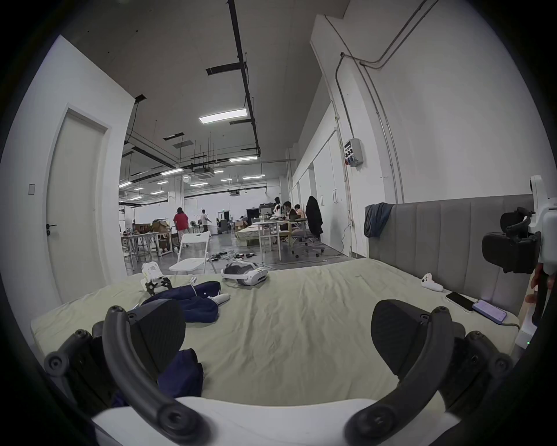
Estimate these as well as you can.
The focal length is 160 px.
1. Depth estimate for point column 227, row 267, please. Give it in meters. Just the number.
1.012
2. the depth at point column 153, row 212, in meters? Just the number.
5.558
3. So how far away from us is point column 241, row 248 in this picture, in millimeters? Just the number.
4604
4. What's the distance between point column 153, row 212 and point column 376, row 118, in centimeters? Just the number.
760.1
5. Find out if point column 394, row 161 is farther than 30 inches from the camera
yes
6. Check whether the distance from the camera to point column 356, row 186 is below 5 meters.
yes
